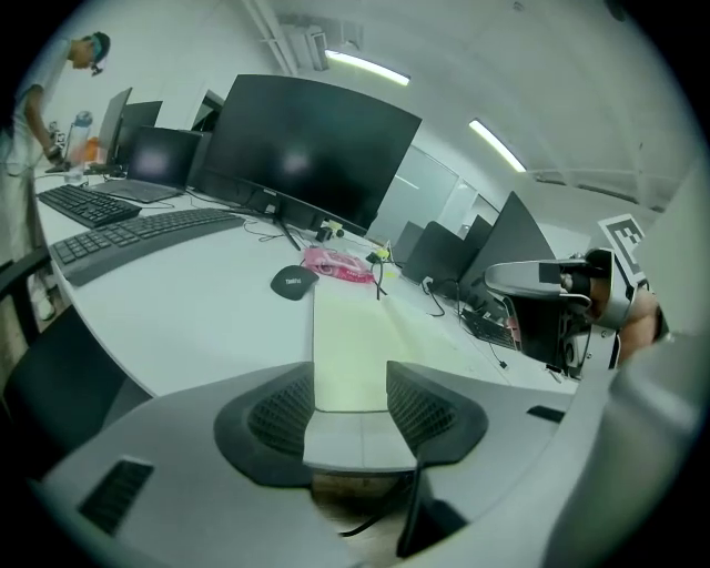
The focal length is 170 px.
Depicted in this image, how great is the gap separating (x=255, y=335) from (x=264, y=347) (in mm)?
17

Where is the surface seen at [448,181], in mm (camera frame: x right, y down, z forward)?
(1899, -1957, 2867)

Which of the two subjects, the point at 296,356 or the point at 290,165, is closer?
the point at 296,356

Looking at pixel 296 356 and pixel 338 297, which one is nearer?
pixel 296 356

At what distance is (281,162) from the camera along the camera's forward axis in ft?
1.31

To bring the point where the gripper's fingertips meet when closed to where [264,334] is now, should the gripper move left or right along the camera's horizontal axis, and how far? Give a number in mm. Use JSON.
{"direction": "left", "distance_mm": 103}

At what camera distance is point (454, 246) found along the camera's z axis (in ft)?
1.96

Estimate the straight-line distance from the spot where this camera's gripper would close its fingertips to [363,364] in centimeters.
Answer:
8.8

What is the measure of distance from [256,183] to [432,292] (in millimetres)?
737

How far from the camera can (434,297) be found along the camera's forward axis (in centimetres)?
60.7

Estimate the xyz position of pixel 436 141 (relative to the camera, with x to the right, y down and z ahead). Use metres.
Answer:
(1.596, -2.669, 2.552)

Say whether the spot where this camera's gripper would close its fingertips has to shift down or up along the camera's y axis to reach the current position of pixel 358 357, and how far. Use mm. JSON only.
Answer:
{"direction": "down", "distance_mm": 42}

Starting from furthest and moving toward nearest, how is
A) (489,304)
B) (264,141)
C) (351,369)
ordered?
(489,304) > (264,141) > (351,369)

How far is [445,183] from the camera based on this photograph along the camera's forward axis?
113.56 inches

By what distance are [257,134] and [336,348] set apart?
600mm

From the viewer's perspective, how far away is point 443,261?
2.040 ft

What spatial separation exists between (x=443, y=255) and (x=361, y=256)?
332 mm

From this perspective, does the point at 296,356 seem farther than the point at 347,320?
No

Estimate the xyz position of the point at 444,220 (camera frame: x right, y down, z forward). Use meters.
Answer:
(1.877, -1.217, 3.184)

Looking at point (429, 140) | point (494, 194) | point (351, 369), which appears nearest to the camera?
point (351, 369)

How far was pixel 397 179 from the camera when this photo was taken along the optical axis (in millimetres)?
2852

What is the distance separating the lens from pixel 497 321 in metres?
0.72

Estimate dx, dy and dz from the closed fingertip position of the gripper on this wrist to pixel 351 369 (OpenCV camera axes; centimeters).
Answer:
(-1.2, 4.6, 6.0)

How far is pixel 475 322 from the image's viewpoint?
1.653 feet

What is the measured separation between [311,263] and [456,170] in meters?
3.90

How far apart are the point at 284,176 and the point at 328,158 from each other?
5.37 inches

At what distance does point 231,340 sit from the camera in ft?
0.44
